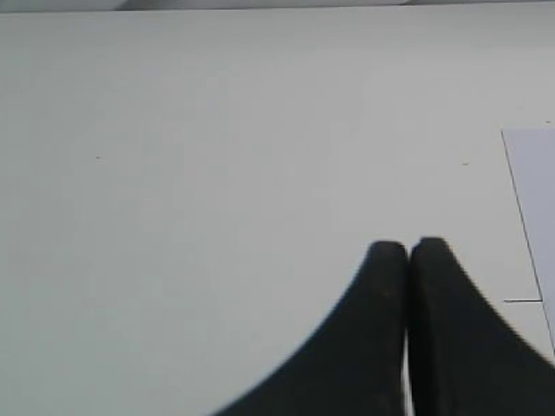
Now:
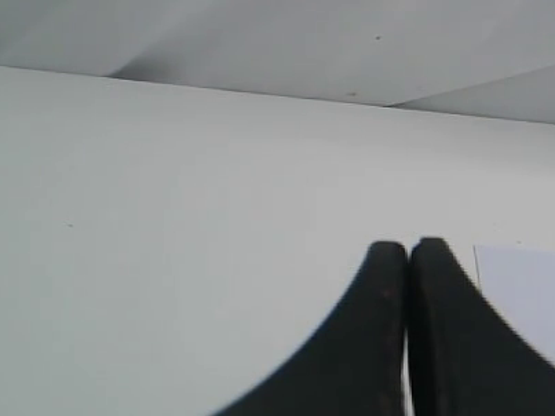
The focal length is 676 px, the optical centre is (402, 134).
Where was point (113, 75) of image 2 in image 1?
[119, 7]
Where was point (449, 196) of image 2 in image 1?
[472, 85]
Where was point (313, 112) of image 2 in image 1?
[325, 19]
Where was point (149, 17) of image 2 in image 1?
out of view
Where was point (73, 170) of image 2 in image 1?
[93, 104]
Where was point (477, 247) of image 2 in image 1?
[505, 132]
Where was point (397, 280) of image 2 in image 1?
on the gripper
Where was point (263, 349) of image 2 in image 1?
[301, 252]
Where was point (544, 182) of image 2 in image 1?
out of view
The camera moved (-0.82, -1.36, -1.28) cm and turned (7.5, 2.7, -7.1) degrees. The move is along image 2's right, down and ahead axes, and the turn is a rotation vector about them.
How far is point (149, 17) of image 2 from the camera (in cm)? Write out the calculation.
In image 1: out of view, so can't triangulate
Depth by eye ≈ 68.3 cm
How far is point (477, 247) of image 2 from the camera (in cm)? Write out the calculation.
In image 1: (505, 132)
Lens distortion: small
Corrected for the turn = (505, 132) rotated by (-7.5, -2.7, 7.1) degrees = (467, 231)
Parallax in y = 231 − 247 = -16 px
Pixels from centre = 231 − 134 = 97 px
Depth = (focal length × move down − pixels from centre × move ahead) ÷ parallax = (676 × (-1.36) − 97 × (-1.28)) ÷ (-16) = (-919.36 − (-124.16)) ÷ (-16) = -795.2 ÷ (-16) = 49.7 cm
